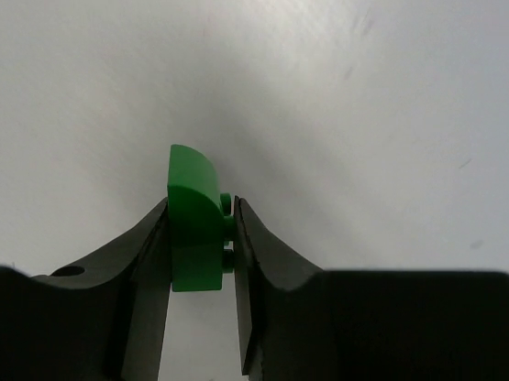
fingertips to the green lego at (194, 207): 2.1 cm.
